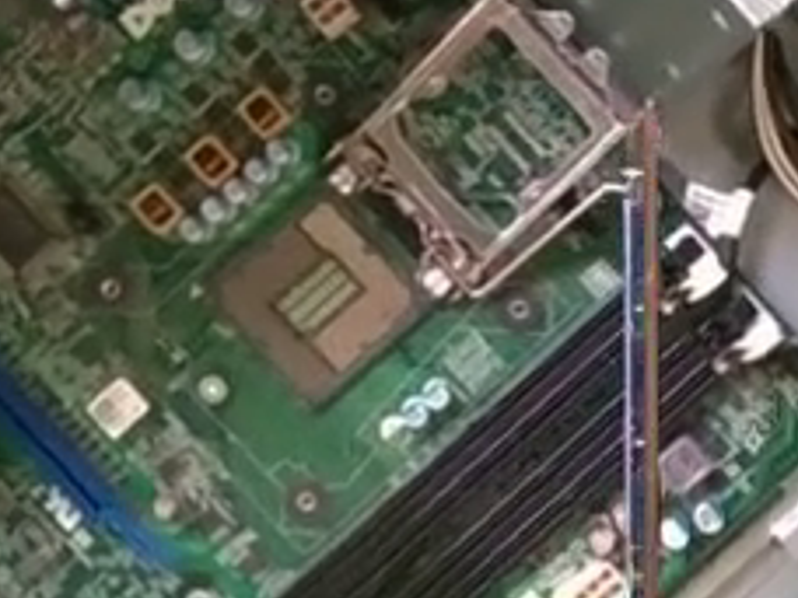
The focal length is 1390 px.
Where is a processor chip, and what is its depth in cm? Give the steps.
Pixel: (316, 295)
Edges: (265, 241), (374, 356)
Span in the image = sqrt((374 - 265)^2 + (356 - 241)^2) = 158 px
Real span ≈ 4.0 cm
Depth = focal length * real span / span in the image = 1390 * 4.0 / 158 = 35.2 cm
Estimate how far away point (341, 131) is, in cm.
35.7
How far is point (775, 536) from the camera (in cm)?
37.6
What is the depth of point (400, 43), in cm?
35.7
